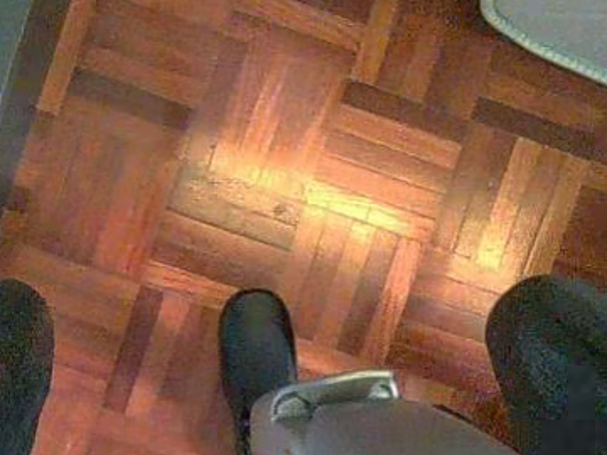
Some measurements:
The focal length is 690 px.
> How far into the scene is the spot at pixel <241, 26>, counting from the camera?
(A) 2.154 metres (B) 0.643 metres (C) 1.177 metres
(B) 0.643 metres
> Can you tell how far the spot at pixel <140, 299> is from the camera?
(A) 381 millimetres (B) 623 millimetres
(B) 623 millimetres
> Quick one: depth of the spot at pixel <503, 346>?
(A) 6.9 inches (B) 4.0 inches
(B) 4.0 inches
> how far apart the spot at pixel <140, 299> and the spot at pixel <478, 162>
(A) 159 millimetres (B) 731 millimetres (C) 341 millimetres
(C) 341 millimetres
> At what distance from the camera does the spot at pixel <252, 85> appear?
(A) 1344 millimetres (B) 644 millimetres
(B) 644 millimetres
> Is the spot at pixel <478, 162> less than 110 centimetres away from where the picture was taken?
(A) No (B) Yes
(B) Yes
